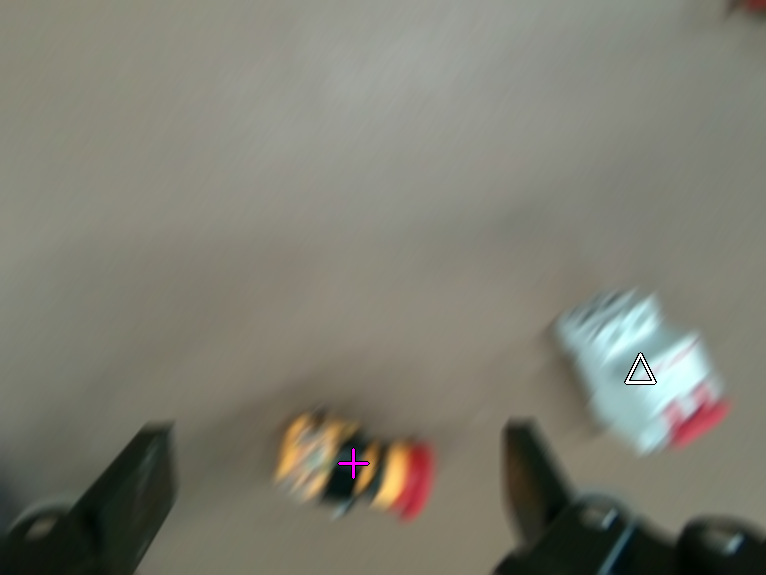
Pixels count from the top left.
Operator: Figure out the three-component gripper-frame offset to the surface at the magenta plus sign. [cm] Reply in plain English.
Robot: The surface at the magenta plus sign is 0.0 centimeters to the right, 7.3 centimeters down and 11.3 centimeters forward.
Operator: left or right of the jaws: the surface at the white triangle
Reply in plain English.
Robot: Right for the surface at the white triangle.
